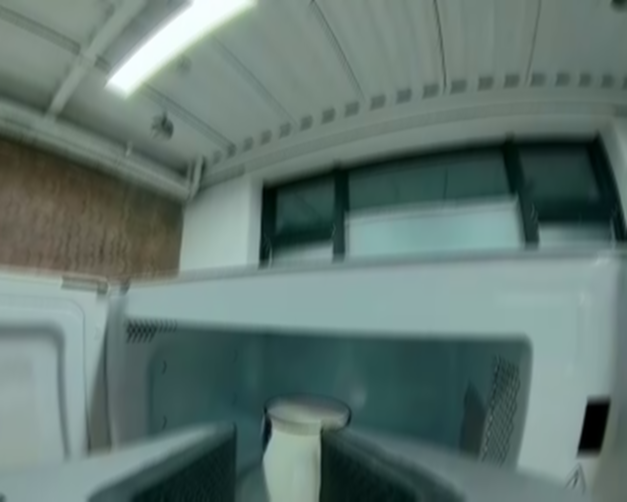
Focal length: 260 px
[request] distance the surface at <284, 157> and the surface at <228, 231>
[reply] The actual distance between the surface at <284, 157> and the surface at <228, 231> is close to 1.06m.
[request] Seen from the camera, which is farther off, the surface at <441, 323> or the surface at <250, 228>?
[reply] Given the surface at <441, 323> and the surface at <250, 228>, the farther one from the lens is the surface at <250, 228>.
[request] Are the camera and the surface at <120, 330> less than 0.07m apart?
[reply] No.
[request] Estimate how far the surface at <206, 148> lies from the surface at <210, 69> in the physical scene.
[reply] Between the surface at <210, 69> and the surface at <206, 148>, the distance is 1.18m.
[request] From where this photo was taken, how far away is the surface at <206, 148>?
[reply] Judging by eye, the surface at <206, 148> is 3.01m from the camera.
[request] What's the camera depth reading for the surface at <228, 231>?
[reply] Relative to the camera, the surface at <228, 231> sits at a depth of 3.06m.
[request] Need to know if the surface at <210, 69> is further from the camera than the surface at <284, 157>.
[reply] No.
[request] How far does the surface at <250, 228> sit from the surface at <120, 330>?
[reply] The surface at <120, 330> and the surface at <250, 228> are 2.88m apart.
